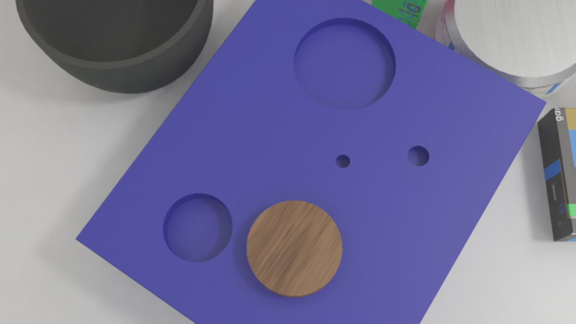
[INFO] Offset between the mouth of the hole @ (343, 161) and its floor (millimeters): 6
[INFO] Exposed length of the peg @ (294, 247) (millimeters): 9
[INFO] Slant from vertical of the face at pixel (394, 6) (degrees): 0
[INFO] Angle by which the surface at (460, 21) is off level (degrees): 0
